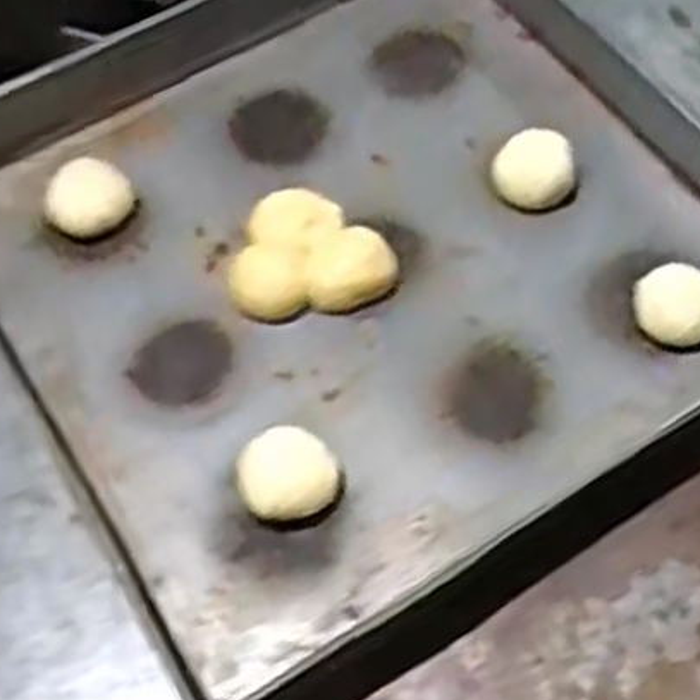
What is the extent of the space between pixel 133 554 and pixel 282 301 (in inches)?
7.31

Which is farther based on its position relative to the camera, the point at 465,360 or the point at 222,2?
the point at 222,2

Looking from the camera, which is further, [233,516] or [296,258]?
[296,258]

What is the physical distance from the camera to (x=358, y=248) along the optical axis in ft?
2.458

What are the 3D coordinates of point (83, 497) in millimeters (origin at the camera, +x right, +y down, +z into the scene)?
(-159, 88, 697)

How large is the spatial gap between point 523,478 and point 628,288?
15.3 centimetres

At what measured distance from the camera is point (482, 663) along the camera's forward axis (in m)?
0.629

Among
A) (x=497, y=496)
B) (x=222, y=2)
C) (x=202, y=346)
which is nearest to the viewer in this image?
(x=497, y=496)

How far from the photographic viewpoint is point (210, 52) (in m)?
0.883

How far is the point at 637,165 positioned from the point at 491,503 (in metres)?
0.282

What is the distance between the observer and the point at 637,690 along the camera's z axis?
0.611m

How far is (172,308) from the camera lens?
0.756m

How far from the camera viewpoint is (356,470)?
688 mm

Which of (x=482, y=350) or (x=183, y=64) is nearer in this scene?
(x=482, y=350)

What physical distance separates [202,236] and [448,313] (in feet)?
0.584

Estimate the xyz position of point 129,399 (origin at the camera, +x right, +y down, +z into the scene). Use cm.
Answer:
(-13.9, 3.1, 73.4)

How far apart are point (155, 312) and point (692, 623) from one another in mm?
384

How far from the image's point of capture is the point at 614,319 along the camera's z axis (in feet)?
2.384

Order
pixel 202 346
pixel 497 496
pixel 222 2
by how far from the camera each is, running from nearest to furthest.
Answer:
pixel 497 496, pixel 202 346, pixel 222 2

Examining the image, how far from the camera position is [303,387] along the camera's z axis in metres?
0.727

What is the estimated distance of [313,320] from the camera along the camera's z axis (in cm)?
74.5

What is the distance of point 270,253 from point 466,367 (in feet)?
0.488

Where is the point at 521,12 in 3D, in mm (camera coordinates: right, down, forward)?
(134, -262, 884)
